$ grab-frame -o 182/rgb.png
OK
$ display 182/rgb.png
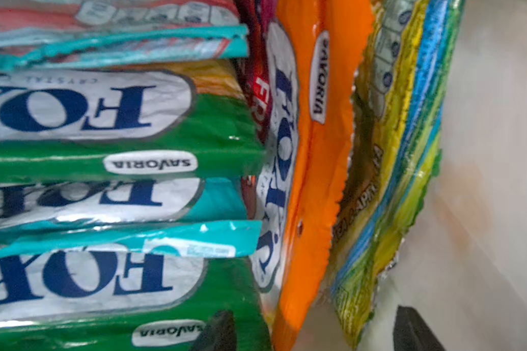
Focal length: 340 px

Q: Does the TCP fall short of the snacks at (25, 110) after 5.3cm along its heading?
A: nope
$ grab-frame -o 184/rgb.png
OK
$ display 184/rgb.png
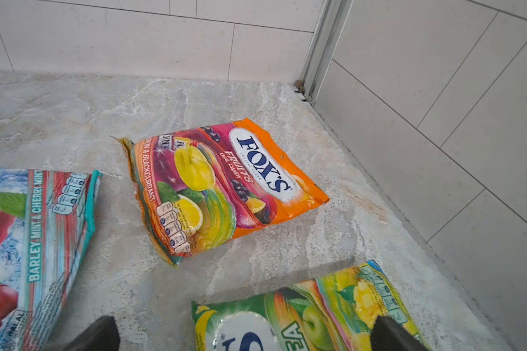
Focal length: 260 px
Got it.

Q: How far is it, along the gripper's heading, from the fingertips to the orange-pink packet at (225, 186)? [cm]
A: 13.0cm
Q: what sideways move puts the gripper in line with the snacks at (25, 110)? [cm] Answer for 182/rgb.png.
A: left: 8.1cm
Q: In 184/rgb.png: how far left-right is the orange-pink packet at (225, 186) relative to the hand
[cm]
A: left: 1.1cm
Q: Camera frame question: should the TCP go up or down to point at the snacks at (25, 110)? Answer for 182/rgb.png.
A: up
